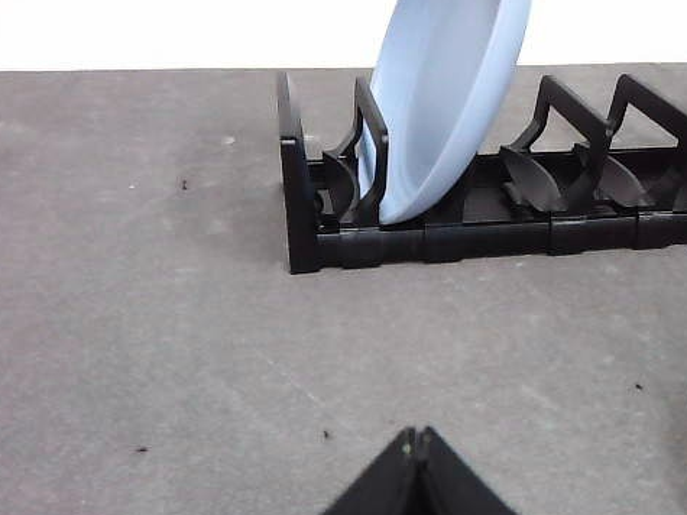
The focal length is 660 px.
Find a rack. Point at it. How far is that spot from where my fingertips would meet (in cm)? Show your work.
Where the fingertips would meet: pixel (416, 449), depth: about 13.3 cm
Rack: pixel (517, 184), depth: about 44.6 cm
Forward = object depth - fingertip depth = 44.6 - 13.3 = 31.3 cm
Right of the fingertips: about 6.8 cm
Down from the fingertips: about -11.7 cm
Distance = sqrt(forward^2 + right^2 + down^2) = sqrt(31.3^2 + 6.8^2 + (-11.7)^2) = 34.1 cm
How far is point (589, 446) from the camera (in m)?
0.28
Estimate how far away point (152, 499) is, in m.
0.24
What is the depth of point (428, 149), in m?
0.38
